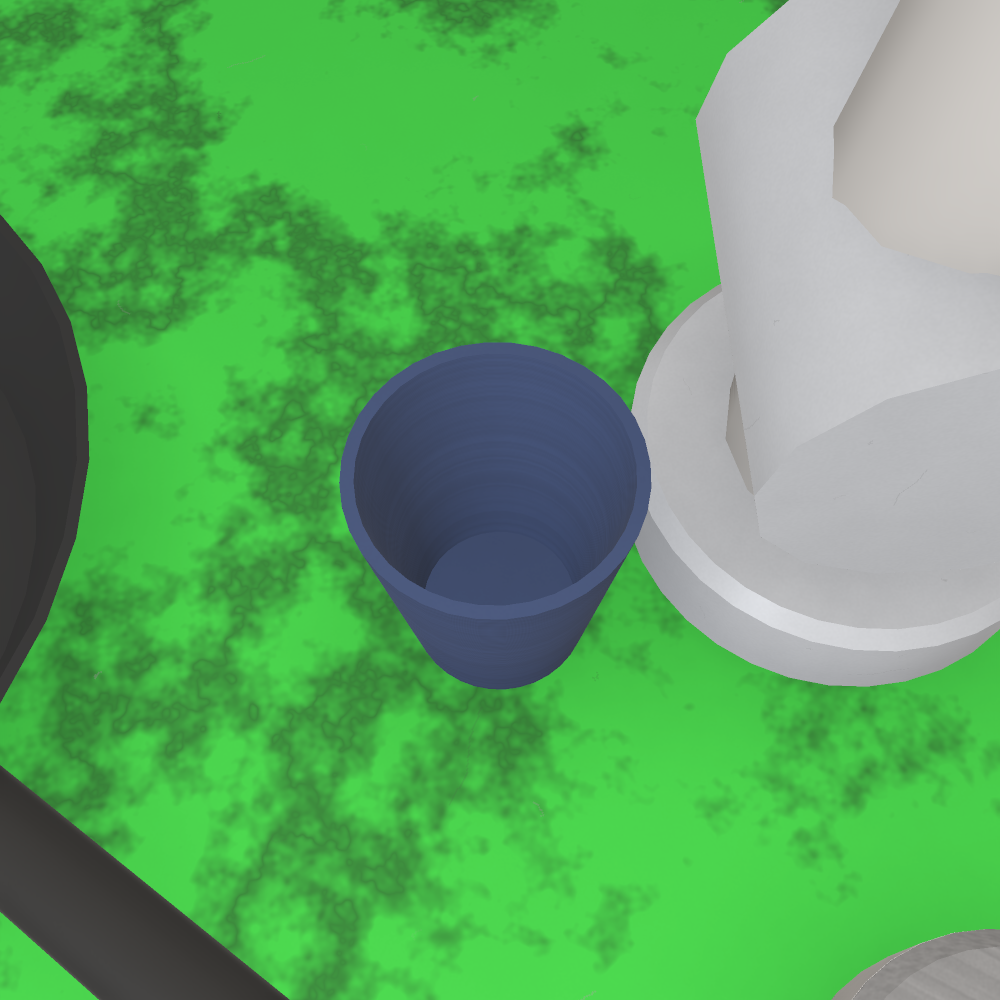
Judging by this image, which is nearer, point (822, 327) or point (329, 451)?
point (822, 327)

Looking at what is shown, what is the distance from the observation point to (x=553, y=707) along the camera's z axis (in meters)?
0.317

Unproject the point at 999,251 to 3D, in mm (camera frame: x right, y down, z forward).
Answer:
(81, -40, 199)

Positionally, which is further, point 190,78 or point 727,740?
point 190,78

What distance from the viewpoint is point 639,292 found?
14.70 inches

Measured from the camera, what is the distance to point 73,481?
0.972 ft

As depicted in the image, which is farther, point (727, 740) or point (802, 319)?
point (727, 740)

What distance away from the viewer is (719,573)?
0.970ft

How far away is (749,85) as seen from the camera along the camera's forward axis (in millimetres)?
251

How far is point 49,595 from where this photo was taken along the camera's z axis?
28.3 cm

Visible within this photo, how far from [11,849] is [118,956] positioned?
35 mm

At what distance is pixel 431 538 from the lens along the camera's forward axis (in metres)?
0.321

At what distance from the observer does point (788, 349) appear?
0.224 meters

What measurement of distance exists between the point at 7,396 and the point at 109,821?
12.7cm

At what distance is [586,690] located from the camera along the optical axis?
12.54 inches

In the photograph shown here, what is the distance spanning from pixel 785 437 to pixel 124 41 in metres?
0.305

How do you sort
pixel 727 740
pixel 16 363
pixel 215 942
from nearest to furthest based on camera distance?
pixel 215 942
pixel 727 740
pixel 16 363

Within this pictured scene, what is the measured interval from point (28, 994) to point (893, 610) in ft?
0.725

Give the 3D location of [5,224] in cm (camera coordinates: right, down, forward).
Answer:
(-13.2, -7.4, 33.1)

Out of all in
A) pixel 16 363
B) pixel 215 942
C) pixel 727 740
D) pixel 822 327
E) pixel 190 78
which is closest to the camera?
pixel 822 327

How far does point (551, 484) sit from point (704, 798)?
8.7cm

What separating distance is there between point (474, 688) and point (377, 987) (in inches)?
2.97

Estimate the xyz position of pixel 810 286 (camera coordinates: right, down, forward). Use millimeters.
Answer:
(56, -39, 224)
